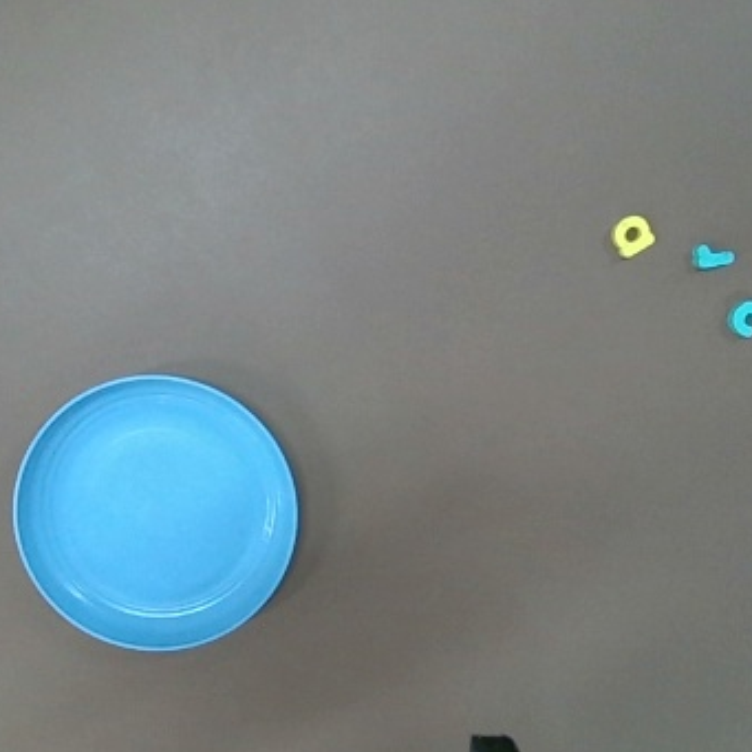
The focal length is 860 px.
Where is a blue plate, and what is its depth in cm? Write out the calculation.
Position in the image: (157, 492)
Edge pixels: (14, 512), (296, 512)
Apparent size = 296 - 14 = 282 px
Physical size: about 19.8 cm
Distance from the camera = focal length * physical size / apparent size = 860 * 19.8 / 282 = 60.4 cm
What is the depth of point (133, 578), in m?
0.620
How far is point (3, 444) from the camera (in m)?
0.610
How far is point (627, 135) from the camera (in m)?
0.583
